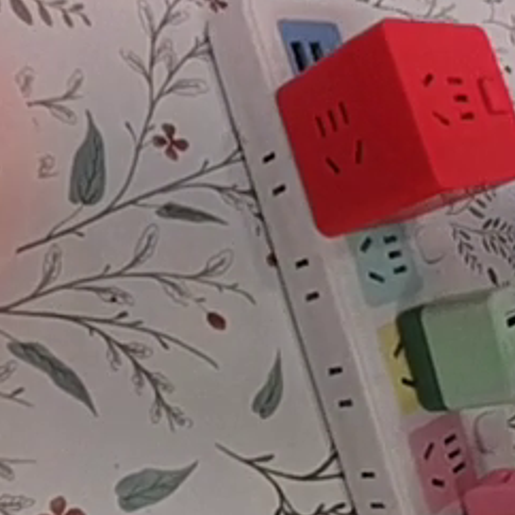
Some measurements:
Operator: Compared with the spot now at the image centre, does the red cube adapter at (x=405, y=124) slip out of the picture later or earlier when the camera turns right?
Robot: later
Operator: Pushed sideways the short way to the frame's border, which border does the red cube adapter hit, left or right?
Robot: right
